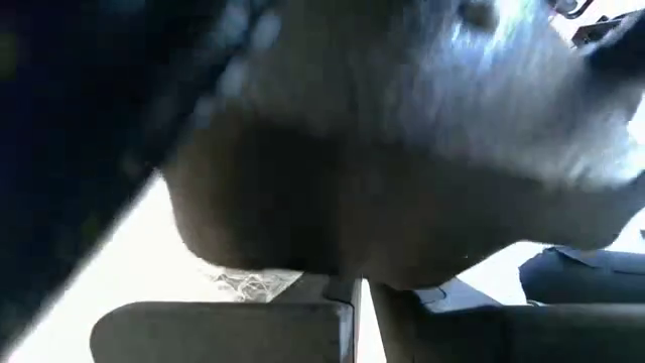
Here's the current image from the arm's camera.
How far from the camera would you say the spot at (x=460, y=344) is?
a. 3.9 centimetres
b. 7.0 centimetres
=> a.
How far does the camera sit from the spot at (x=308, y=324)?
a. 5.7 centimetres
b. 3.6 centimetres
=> b.
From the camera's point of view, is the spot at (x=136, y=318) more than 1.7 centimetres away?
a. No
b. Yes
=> b.
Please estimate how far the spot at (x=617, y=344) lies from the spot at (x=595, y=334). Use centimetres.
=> 0.3 centimetres
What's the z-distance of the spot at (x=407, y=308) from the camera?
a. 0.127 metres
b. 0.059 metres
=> b.
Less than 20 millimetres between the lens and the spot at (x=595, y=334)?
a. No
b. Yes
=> a.
